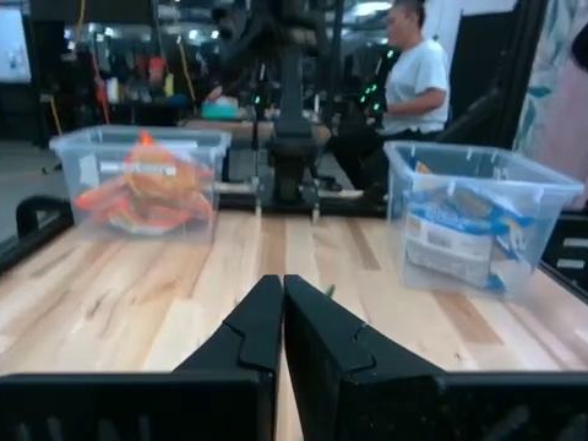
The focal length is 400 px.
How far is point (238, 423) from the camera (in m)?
0.04
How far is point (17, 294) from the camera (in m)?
0.46
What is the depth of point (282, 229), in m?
0.68
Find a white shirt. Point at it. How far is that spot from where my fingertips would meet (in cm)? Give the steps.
Where the fingertips would meet: pixel (280, 292), depth: about 11.0 cm
White shirt: pixel (418, 74), depth: about 201.1 cm
Ahead = object depth - fingertip depth = 201.1 - 11.0 = 190.1 cm
Right of the fingertips: about 88.0 cm
Down from the fingertips: about -78.2 cm
Total distance = sqrt(ahead^2 + right^2 + down^2) = sqrt(190.1^2 + 88.0^2 + (-78.2)^2) = 223.6 cm
